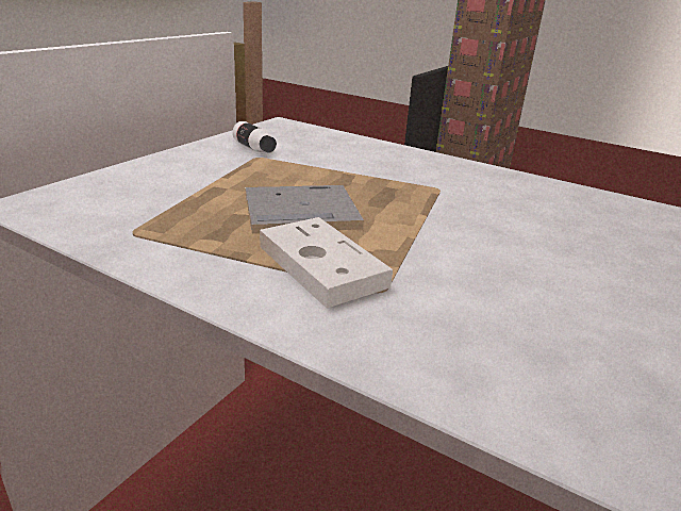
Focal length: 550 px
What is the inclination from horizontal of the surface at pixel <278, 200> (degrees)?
0

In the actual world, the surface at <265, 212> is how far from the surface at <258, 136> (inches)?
12.3

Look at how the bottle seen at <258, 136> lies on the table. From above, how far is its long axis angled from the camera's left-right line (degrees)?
50

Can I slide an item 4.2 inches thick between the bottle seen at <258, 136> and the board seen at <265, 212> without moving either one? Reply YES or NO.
YES

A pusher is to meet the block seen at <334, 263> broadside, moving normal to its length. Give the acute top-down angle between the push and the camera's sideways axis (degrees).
35

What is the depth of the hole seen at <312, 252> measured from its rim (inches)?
0.6

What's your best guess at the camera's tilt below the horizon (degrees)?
28

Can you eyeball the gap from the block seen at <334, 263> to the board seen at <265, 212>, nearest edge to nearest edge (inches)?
0.3

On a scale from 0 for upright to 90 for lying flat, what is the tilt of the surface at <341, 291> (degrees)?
1

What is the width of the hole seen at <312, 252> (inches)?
1.3

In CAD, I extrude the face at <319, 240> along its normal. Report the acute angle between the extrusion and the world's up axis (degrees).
0

